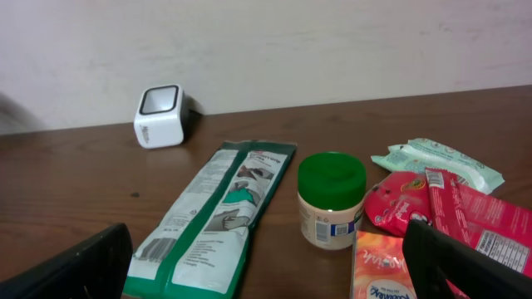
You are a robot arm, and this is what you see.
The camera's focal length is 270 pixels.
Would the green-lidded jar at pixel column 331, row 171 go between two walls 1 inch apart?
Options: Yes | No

No

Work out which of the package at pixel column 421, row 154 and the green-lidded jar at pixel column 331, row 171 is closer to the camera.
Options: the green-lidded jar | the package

the green-lidded jar

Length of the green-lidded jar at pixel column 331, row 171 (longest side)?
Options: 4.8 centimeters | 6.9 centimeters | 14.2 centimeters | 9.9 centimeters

9.9 centimeters

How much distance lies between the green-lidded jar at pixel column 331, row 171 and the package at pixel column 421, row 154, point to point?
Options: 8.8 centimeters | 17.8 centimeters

17.8 centimeters

